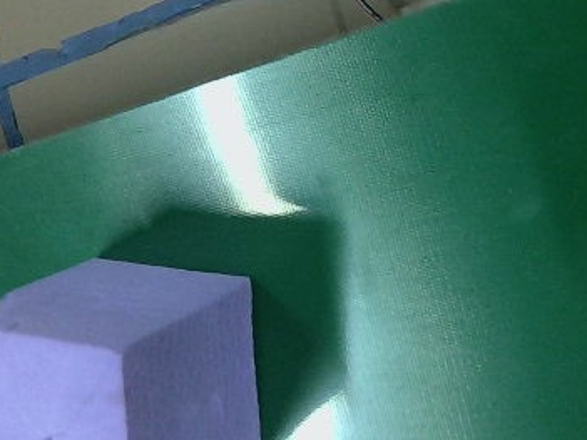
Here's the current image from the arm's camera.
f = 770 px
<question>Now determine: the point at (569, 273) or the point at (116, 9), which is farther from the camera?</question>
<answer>The point at (116, 9) is further.</answer>
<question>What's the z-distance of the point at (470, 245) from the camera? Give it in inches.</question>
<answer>Around 8.0 inches.</answer>
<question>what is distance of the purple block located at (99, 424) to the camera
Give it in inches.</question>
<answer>I'd say 7.7 inches.</answer>
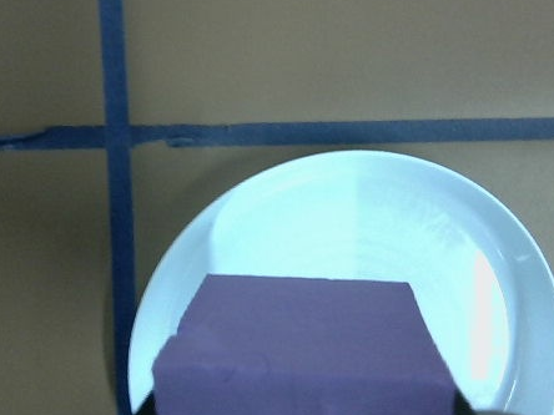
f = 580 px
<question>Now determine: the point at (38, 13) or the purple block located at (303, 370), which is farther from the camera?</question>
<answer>The point at (38, 13) is further.</answer>
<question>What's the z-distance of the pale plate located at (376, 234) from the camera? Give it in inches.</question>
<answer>Around 10.1 inches.</answer>
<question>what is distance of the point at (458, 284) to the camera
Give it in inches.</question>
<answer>I'd say 10.4 inches.</answer>
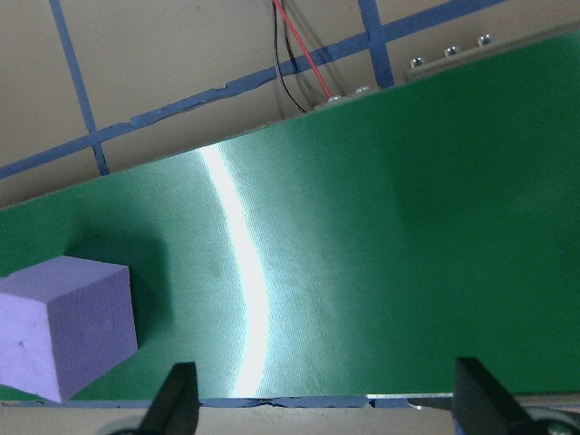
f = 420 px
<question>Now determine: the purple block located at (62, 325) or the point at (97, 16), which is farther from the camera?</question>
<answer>The point at (97, 16) is further.</answer>
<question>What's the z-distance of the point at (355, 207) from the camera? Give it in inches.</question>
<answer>Around 8.1 inches.</answer>
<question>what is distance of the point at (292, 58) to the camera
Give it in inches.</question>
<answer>I'd say 10.7 inches.</answer>
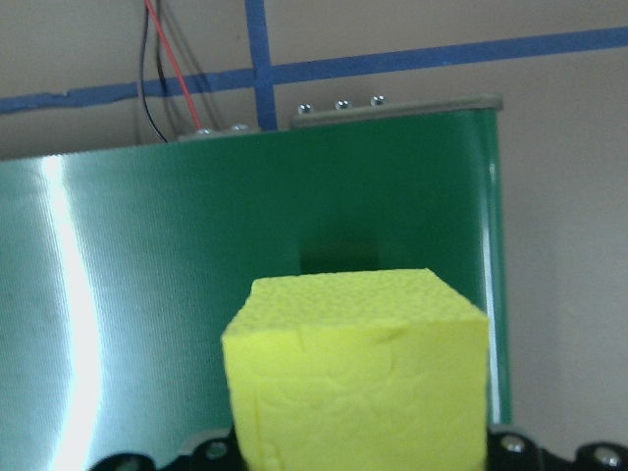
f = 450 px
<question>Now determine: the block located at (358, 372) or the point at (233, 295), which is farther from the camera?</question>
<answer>The point at (233, 295) is further.</answer>
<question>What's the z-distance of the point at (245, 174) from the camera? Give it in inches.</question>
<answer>Around 6.9 inches.</answer>
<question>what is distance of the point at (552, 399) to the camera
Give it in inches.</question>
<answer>I'd say 9.8 inches.</answer>
